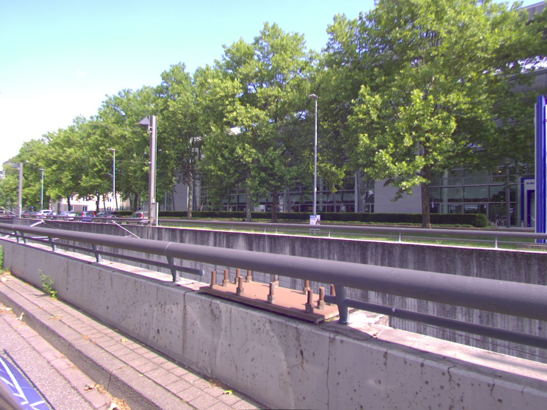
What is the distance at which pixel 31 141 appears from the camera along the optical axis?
7994cm

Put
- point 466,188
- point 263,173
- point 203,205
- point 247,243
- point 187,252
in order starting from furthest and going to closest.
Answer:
point 203,205, point 466,188, point 263,173, point 187,252, point 247,243

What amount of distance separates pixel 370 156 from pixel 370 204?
28566 millimetres

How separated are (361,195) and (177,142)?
22623 mm

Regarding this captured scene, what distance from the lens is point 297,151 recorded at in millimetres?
34807

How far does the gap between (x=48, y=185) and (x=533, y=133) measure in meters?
75.3

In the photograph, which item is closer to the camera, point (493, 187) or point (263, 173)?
point (263, 173)

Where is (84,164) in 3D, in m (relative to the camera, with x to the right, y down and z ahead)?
(-30.97, -6.49, 56.69)

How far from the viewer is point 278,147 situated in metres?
31.9

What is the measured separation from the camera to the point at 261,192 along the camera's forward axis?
26693 millimetres

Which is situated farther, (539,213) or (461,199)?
(461,199)

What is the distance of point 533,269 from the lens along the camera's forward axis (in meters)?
7.50

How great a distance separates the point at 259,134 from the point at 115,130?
89.5 feet

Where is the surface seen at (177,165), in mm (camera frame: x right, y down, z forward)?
(-12535, -5088, 45020)

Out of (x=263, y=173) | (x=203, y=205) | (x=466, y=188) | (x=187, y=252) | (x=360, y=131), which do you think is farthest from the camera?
(x=203, y=205)

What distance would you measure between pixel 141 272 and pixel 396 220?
2351cm

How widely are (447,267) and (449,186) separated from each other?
36310mm

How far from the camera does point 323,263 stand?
11.2 m

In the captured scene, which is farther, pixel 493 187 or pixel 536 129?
pixel 493 187

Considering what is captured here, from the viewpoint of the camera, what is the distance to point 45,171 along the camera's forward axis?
221 feet

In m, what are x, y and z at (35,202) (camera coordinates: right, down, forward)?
(-46.71, -0.41, 67.92)

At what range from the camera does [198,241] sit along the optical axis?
1597 centimetres

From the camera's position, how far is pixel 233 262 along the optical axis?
14260mm
